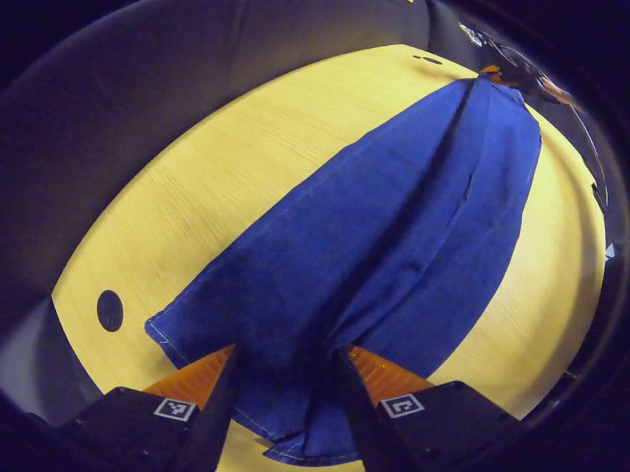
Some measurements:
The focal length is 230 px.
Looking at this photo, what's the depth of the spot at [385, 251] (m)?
Approximately 0.147m
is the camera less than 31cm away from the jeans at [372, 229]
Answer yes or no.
Yes
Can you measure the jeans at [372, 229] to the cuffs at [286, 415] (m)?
Approximately 0.157m
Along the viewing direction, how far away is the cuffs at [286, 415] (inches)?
Approximately 4.2in
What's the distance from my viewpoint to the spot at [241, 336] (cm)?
Approximately 13.0cm
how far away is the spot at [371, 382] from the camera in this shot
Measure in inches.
Approximately 3.2in
